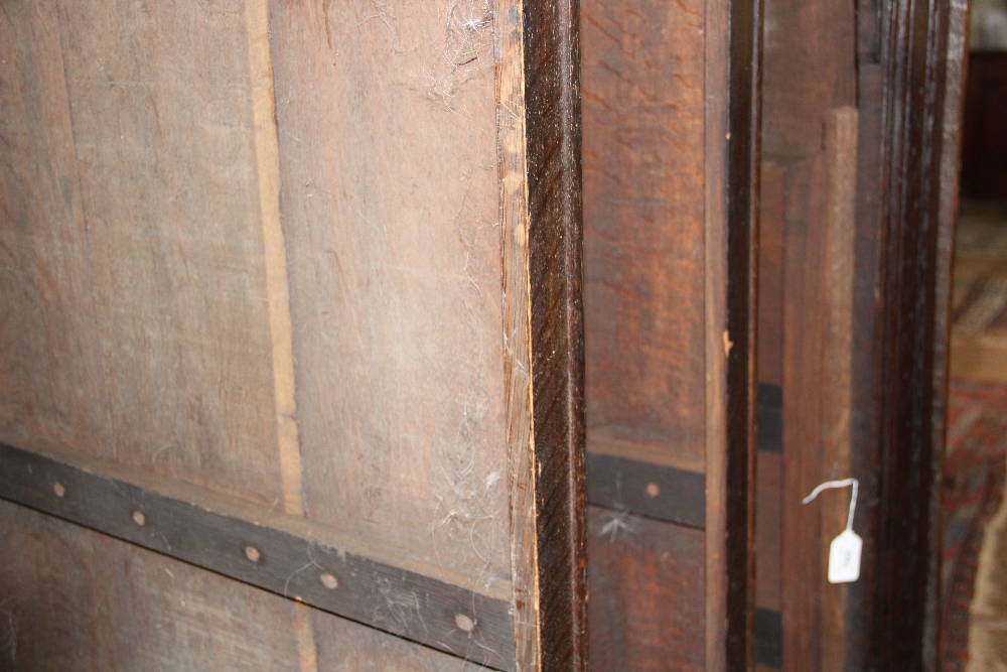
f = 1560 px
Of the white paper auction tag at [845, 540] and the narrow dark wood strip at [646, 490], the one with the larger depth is the white paper auction tag.
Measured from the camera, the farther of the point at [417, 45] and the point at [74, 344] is the point at [74, 344].
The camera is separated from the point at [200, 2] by 554 mm.
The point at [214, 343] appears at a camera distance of 579 mm.
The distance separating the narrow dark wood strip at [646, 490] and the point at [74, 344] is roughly 259 mm.
